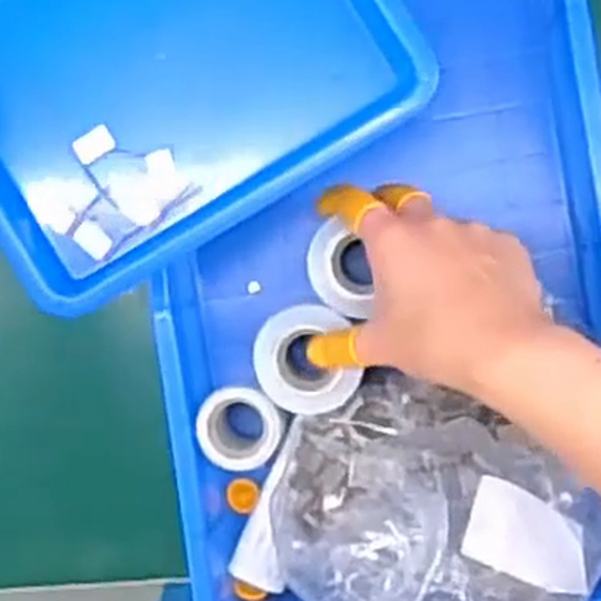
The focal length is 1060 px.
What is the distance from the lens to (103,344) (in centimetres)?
66.2

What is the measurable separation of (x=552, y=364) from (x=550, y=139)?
0.669 feet

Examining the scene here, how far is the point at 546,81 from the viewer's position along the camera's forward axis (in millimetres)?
601

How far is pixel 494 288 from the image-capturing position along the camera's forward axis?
1.548ft

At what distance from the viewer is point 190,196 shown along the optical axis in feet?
1.661

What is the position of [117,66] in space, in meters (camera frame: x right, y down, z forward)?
(-0.088, -0.114, 0.502)

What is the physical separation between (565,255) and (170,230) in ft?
0.776

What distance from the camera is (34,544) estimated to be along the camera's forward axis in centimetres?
64.5

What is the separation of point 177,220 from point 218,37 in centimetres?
9.0

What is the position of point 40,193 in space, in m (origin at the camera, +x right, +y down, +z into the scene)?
(-0.128, -0.052, 0.510)

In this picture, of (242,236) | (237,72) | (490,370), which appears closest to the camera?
(490,370)

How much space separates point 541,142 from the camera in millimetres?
610

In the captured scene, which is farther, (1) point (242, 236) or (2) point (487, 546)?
(1) point (242, 236)

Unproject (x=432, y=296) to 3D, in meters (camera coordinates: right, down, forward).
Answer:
(0.057, -0.002, 0.473)

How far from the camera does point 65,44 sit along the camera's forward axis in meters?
0.502

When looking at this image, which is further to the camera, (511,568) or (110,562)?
(110,562)

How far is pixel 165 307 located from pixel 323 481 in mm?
127

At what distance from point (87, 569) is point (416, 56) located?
1.218 feet

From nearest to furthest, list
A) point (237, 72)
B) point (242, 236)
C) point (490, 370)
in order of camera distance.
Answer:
point (490, 370) → point (237, 72) → point (242, 236)

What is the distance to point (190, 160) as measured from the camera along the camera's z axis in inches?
19.88

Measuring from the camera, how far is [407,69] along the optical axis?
488 mm

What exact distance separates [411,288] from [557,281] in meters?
0.166
